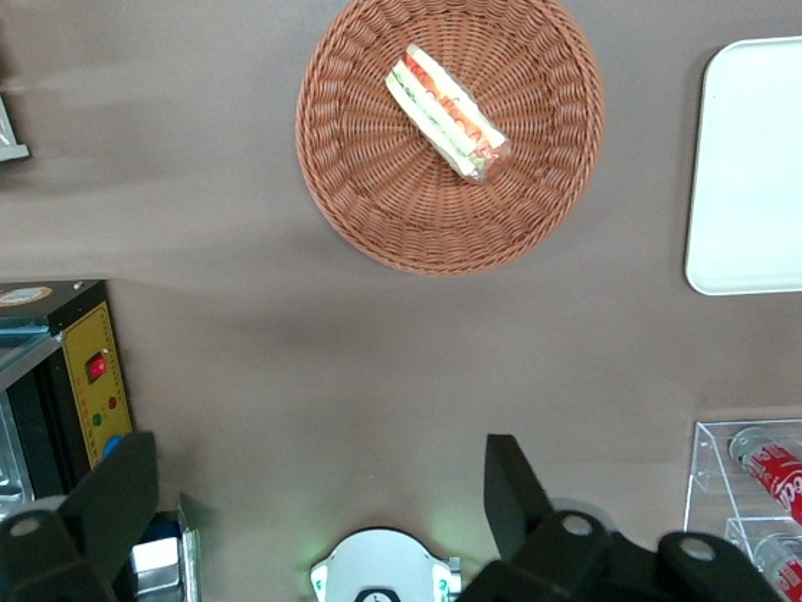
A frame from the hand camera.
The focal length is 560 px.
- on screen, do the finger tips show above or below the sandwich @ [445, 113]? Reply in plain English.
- The finger tips appear below the sandwich @ [445, 113] in the picture.
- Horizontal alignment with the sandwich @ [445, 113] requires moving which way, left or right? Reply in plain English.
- To grasp the sandwich @ [445, 113], the jaws have to slide right.
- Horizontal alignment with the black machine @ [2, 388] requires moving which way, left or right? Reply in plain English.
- To grasp the black machine @ [2, 388], the jaws have to slide left.
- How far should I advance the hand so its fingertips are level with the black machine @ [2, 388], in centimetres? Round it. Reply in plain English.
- Projected onto the approach axis, the distance from the fingertips to the black machine @ [2, 388] comes to 29 centimetres.
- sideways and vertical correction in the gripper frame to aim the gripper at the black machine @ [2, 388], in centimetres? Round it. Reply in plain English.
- The alignment correction needed for the black machine @ [2, 388] in the gripper's frame is 29 centimetres to the left and 10 centimetres down.
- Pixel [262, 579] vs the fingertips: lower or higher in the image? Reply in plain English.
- Pixel [262, 579] is lower in the image.
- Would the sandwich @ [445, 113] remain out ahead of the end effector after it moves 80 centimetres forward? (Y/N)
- N
